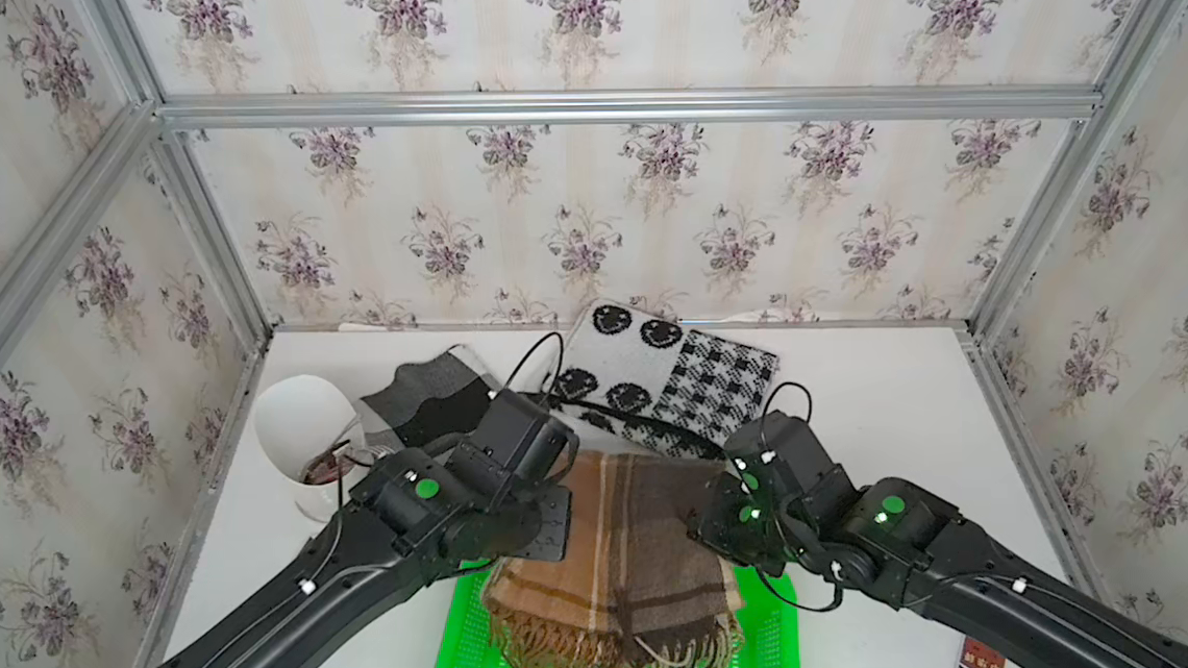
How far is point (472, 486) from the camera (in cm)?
55.8
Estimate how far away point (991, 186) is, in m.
1.089
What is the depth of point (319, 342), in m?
1.242
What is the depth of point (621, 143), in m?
1.047
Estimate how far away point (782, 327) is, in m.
1.267
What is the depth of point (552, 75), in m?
0.967
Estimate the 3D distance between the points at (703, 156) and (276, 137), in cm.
57.7
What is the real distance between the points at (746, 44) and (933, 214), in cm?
39.8
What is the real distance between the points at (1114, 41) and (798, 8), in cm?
39.0
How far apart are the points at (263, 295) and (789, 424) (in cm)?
95.4
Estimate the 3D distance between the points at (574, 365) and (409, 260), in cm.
30.8
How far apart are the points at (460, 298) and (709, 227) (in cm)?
41.0
